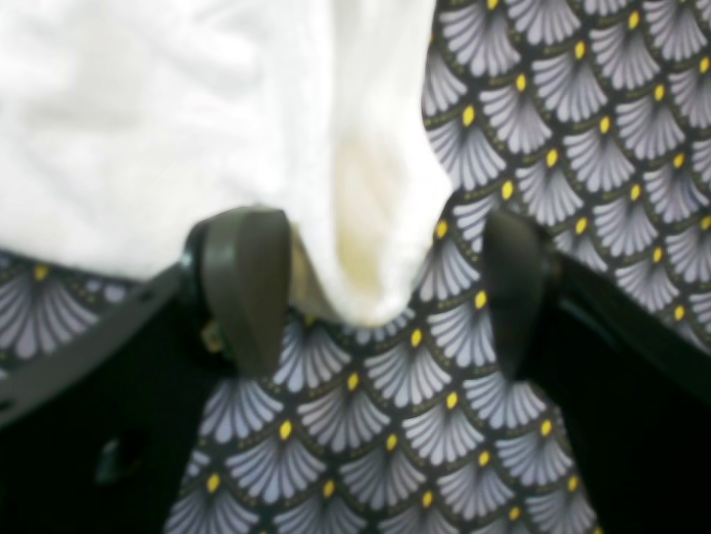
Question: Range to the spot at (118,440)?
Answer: 6.5 centimetres

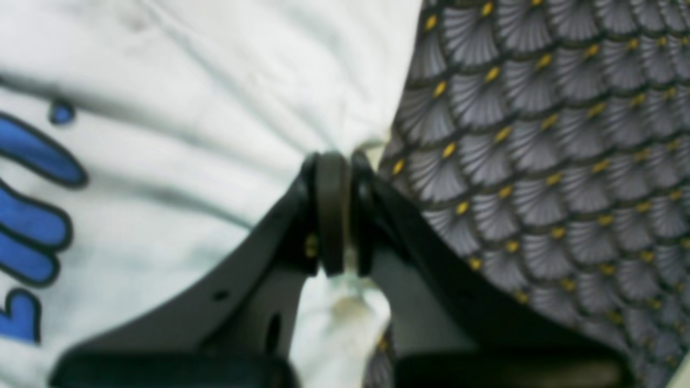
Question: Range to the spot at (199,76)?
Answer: 11.3 centimetres

